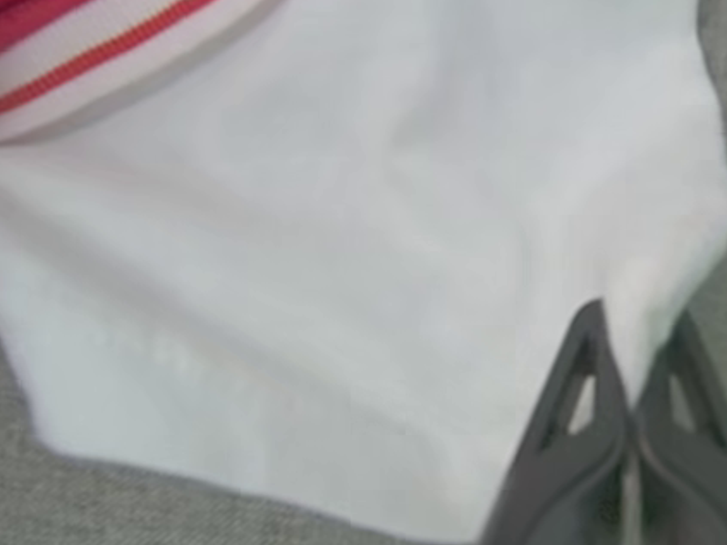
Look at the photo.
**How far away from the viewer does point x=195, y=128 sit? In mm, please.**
146 mm

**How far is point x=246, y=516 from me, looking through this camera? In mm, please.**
145 mm

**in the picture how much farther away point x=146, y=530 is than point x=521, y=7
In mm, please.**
20 mm

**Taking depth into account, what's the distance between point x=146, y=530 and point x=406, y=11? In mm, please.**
92 mm

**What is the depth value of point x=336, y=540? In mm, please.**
140 mm

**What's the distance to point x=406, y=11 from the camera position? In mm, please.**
132 mm

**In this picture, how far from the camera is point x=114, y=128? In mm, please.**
152 mm

